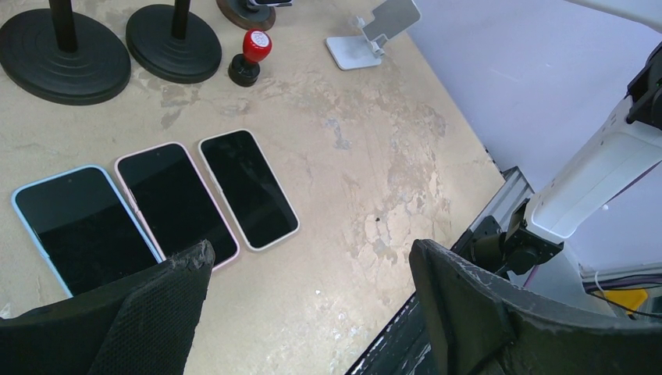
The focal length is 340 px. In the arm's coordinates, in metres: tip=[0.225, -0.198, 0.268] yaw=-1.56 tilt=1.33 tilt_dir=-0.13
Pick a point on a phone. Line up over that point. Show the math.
Phone: at (90, 240)
Spot straight below the gripper: (206, 309)
Error right in the image: about -0.115 m
Error up in the image: about 0.052 m
Image right, in the arm's axes = (cos(yaw), sin(yaw)) = (cos(-1.56), sin(-1.56)) = (0.011, -1.000)
Image up, in the arm's axes = (-sin(yaw), cos(yaw)) = (1.000, 0.011)
Move = error right * image right + error up * image up = -0.115 * (0.011, -1.000) + 0.052 * (1.000, 0.011) = (0.051, 0.116) m
Target = tip + move = (0.225, -0.198) + (0.051, 0.116) = (0.276, -0.082) m
Distance to move = sqrt(0.051^2 + 0.116^2) = 0.127 m
Lined up before moving (within 0.02 m)? 0.127 >= 0.02, so no
